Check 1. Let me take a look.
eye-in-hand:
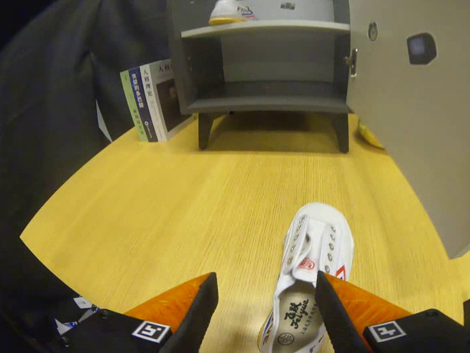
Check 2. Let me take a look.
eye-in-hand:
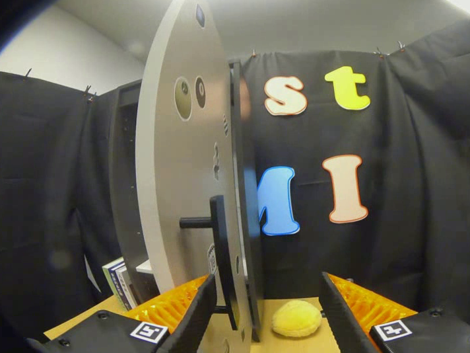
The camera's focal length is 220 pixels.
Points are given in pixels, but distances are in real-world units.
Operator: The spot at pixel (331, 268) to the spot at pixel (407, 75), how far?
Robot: 98.7 centimetres
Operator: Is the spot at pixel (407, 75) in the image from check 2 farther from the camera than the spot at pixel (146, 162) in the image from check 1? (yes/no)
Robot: yes
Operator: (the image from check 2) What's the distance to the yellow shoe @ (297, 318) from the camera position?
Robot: 47.7 centimetres
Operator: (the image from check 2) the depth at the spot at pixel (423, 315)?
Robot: 4.9 centimetres
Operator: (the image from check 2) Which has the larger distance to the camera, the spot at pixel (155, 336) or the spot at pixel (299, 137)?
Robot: the spot at pixel (299, 137)
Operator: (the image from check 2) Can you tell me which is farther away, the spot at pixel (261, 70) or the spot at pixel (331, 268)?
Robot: the spot at pixel (261, 70)
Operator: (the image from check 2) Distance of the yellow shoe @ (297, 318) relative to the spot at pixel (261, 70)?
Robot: 112.1 centimetres
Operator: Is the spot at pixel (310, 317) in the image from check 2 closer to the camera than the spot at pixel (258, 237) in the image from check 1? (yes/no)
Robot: no
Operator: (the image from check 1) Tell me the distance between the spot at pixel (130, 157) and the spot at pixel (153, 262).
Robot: 38.2 centimetres
